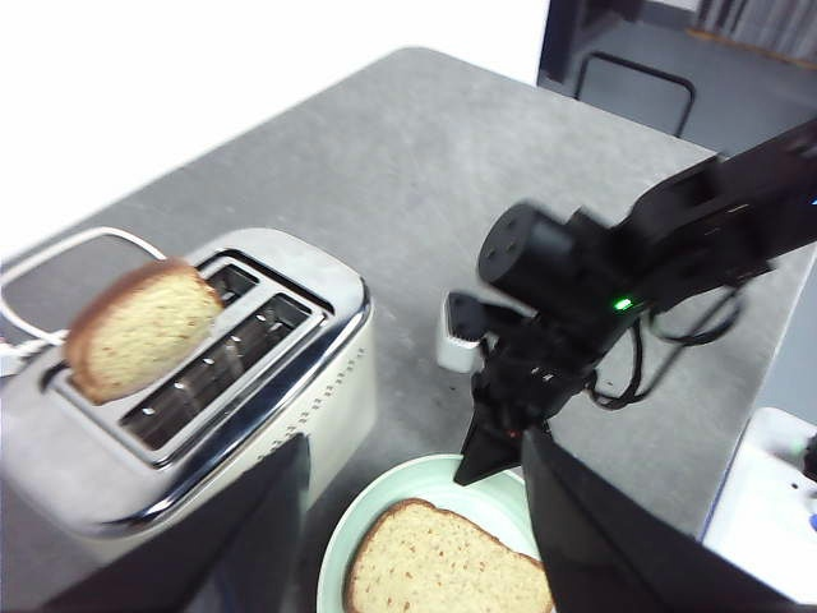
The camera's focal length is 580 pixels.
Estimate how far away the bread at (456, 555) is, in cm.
45.1
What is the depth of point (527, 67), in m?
1.736
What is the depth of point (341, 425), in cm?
47.3
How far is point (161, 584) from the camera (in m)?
0.071
